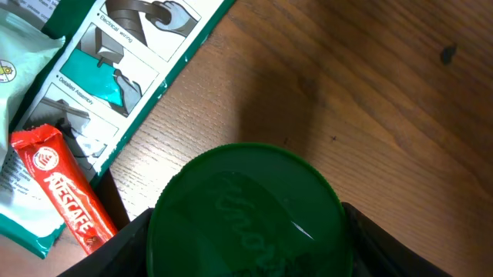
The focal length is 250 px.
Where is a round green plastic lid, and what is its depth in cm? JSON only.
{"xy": [249, 219], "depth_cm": 7.5}
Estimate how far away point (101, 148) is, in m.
0.173
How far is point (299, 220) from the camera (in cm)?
7.6
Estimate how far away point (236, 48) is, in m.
0.180
